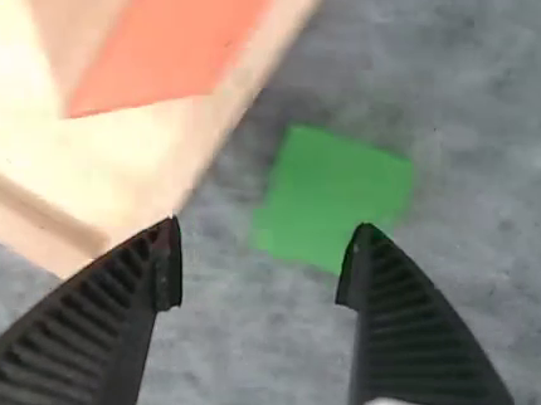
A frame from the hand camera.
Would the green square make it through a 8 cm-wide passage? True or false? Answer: True.
